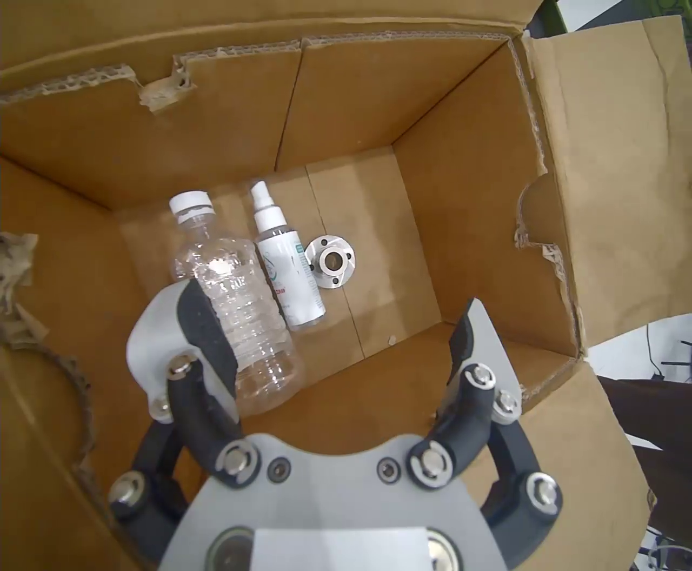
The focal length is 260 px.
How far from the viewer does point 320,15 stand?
104 millimetres

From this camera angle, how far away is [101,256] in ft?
0.564

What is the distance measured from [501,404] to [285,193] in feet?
0.821

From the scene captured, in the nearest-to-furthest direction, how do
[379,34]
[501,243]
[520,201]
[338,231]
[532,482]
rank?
[532,482], [379,34], [520,201], [501,243], [338,231]

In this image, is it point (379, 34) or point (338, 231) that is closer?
point (379, 34)

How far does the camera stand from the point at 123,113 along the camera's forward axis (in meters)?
0.111

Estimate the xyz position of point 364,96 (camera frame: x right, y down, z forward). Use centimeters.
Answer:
(1.9, -13.0, 17.1)

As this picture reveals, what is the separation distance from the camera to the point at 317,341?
28.0cm

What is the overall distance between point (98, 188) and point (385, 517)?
23.6 cm

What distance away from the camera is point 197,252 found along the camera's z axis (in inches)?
7.42

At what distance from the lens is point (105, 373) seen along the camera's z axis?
13.5 centimetres

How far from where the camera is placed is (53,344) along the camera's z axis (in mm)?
105

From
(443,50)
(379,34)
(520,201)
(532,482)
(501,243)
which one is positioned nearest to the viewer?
(532,482)

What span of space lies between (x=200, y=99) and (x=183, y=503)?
16.4 centimetres

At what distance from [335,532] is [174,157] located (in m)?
0.206

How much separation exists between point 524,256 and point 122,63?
0.262m

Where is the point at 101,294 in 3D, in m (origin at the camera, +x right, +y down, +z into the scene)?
(-0.150, 0.004, 0.158)

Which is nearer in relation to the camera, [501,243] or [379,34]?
[379,34]

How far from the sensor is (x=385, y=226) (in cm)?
30.2

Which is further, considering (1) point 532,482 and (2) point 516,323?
(2) point 516,323

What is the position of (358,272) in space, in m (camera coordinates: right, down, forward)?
(0.025, -0.017, 0.293)

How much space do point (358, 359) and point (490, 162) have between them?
22.7 cm

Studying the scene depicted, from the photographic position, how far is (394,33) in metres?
0.124
